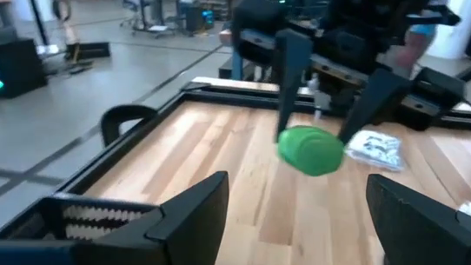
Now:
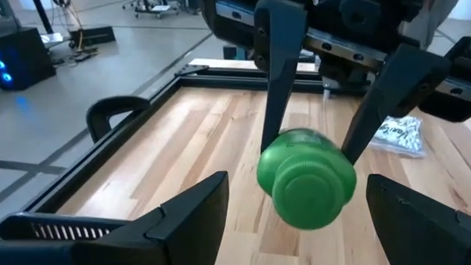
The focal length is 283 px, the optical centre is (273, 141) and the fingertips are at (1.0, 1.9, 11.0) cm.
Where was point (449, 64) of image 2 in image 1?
[411, 84]
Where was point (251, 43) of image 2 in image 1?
[268, 62]
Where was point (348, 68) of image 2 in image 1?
[340, 86]
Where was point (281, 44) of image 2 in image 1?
[293, 64]
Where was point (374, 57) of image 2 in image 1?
[360, 78]
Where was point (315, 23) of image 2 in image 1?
[317, 50]
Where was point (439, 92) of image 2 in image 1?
[405, 106]
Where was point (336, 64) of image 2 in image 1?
[331, 82]
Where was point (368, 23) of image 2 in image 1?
[355, 52]
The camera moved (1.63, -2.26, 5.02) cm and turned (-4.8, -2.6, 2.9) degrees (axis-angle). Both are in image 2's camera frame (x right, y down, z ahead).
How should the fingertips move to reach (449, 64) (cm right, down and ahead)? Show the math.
In image 1: (411, 84)
Lens distortion: small
Corrected for the turn = (411, 84) rotated by (4.8, 2.6, -2.9) degrees = (427, 50)
Shift in x = 427 - 449 = -22 px
Pixels from centre = 427 - 273 = 154 px
Depth = (focal length · move right - pixels from centre · move ahead) / shift = (283 · 1.63 - 154 · 5.02) / (-22) = (461.29 - 773.08) / (-22) = -311.79 / (-22) = 14.2 cm
Right of the camera ≈ 9.0 cm
Down from the camera ≈ -3.9 cm
Offset = (right, down, depth) - fingertips = (9.0, -3.9, 14.2) - (1.0, 1.9, 11.0) = (8.0, -5.8, 3.2) cm
Between the fingers? no
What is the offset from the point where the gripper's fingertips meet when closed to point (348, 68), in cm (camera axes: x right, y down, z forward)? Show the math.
In image 1: (340, 86)
Lens distortion: small
Corrected for the turn = (340, 86) rotated by (4.8, 2.6, -2.9) degrees = (352, 56)
Shift in y = 56 - 68 = -12 px
Pixels from centre = 56 - 141 = -85 px
Depth = (focal length · move down - pixels from centre · move ahead) / shift = (283 · (-2.26) - (-85) · 5.02) / (-12) = (-639.58 - (-426.7)) / (-12) = -212.88 / (-12) = 17.7 cm
Right of the camera = (x - centre x) · depth / focal length = (348 - 273) · 17.7 / 283 = 4.7 cm
Down from the camera = (y - centre y) · depth / focal length = (68 - 141) · 17.7 / 283 = -4.6 cm
Offset = (right, down, depth) - fingertips = (4.7, -4.6, 17.7) - (1.0, 1.9, 11.0) = (3.7, -6.5, 6.7) cm
Between the fingers? no
